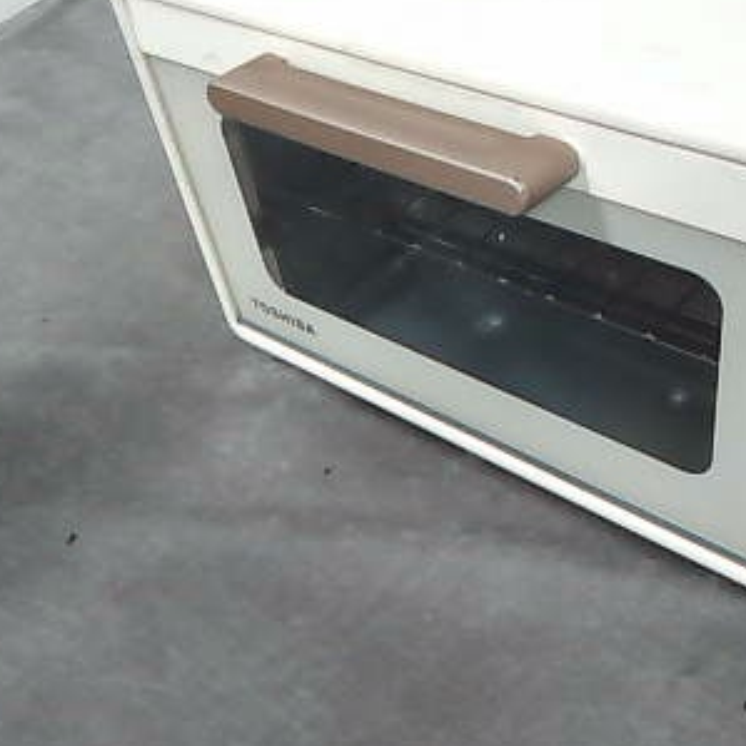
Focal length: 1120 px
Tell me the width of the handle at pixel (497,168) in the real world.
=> 0.9 in
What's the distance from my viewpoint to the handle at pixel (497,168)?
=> 12.4 in
